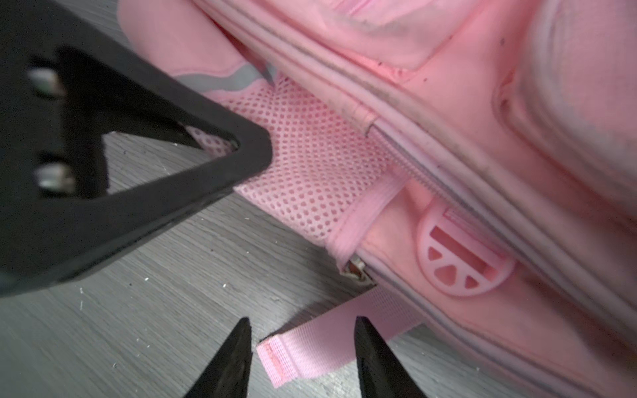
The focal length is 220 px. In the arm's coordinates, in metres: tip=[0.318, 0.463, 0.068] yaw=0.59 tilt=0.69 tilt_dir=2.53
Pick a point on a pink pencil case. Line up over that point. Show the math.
Pink pencil case: pixel (505, 116)
Where the gripper would land: (325, 298)
Error right in the image ≈ 0.074 m
Error up in the image ≈ 0.072 m
Image right, in the arm's axes = (cos(yaw), sin(yaw)) = (cos(0.59), sin(0.59)) = (0.831, 0.556)
Image up, in the arm's axes = (-sin(yaw), cos(yaw)) = (-0.556, 0.831)
Move = error right * image right + error up * image up = 0.074 * (0.831, 0.556) + 0.072 * (-0.556, 0.831) = (0.021, 0.101) m
New position = tip + move = (0.318, 0.463) + (0.021, 0.101) = (0.339, 0.564) m
Distance to move = sqrt(0.021^2 + 0.101^2) = 0.103 m
Lined up before the move (within 0.02 m)? 0.103 >= 0.02, so no
